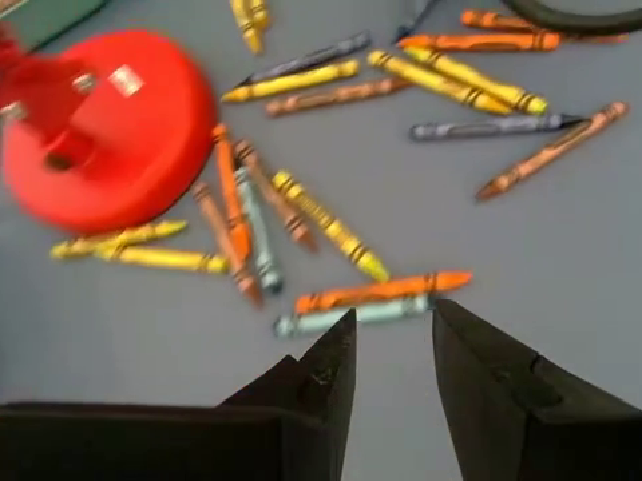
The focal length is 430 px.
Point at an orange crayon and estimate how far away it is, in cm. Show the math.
Location: (434, 282)
Edge pixels: (296, 305), (471, 277)
Apparent size = √((471 - 296)² + (305 - 277)²) = 177 px
True size ≈ 9.2 cm
Distance from the camera = focal length · true size / apparent size = 430 · 9.2 / 177 = 22.4 cm
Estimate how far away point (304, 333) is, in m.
0.229
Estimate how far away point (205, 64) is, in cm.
30.5
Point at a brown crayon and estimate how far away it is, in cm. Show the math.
Location: (587, 128)
Edge pixels: (477, 200), (626, 104)
Apparent size = √((626 - 477)² + (200 - 104)²) = 177 px
True size ≈ 9.1 cm
Distance from the camera = focal length · true size / apparent size = 430 · 9.1 / 177 = 22.1 cm
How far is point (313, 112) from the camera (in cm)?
27.2
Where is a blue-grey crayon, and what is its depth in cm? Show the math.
Location: (519, 124)
Edge pixels: (409, 134), (585, 118)
Apparent size = √((585 - 409)² + (134 - 118)²) = 177 px
True size ≈ 9.3 cm
Distance from the camera = focal length · true size / apparent size = 430 · 9.3 / 177 = 22.6 cm
